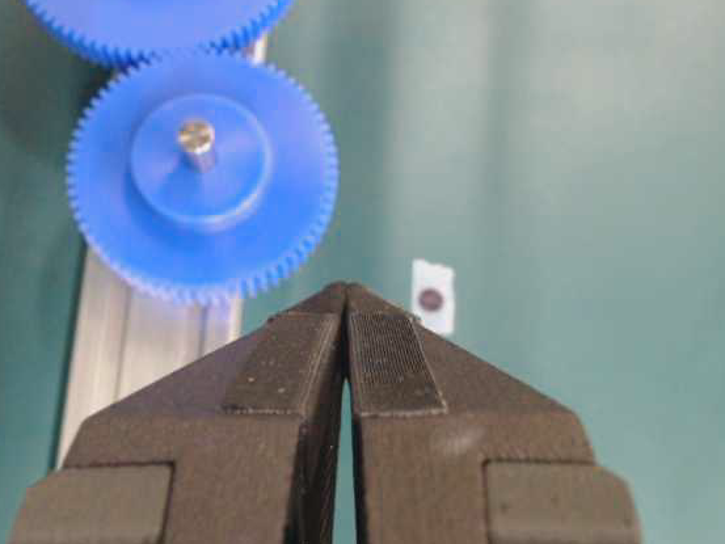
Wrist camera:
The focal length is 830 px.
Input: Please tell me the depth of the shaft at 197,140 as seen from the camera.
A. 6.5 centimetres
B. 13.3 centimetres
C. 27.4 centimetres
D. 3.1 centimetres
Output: C. 27.4 centimetres
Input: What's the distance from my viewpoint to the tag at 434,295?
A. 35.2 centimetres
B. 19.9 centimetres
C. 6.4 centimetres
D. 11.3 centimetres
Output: A. 35.2 centimetres
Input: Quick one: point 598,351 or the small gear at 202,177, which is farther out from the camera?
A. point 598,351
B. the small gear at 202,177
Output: A. point 598,351
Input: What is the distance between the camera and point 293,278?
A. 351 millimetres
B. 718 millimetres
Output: A. 351 millimetres
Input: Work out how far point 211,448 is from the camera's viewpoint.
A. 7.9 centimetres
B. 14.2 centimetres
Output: A. 7.9 centimetres
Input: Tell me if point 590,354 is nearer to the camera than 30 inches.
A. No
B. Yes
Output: B. Yes
